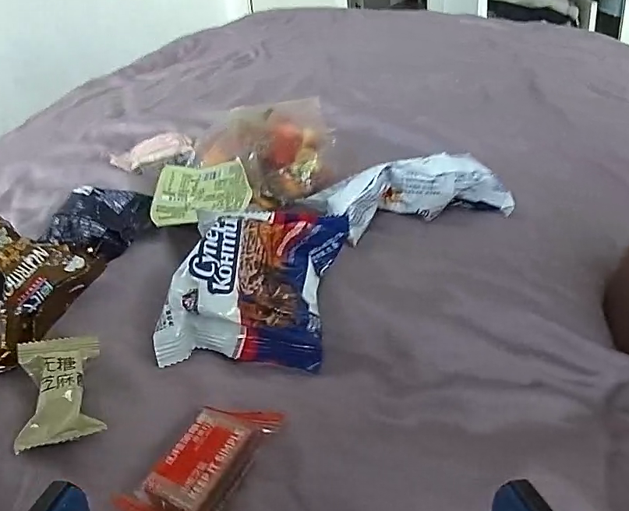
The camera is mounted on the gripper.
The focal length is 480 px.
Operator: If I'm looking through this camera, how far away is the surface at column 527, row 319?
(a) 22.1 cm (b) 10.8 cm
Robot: a
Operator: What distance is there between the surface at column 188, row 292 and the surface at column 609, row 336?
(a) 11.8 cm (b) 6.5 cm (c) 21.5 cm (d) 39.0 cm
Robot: c
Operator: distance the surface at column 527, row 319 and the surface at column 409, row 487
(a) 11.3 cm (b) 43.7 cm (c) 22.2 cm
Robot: a
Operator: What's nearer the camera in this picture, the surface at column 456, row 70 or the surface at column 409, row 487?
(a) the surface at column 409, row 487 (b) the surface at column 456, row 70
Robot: a
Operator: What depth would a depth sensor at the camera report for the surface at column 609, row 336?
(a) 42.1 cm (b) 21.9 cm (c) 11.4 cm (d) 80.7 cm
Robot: b
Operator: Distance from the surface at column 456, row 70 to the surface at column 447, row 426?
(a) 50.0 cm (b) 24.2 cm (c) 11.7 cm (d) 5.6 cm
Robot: a
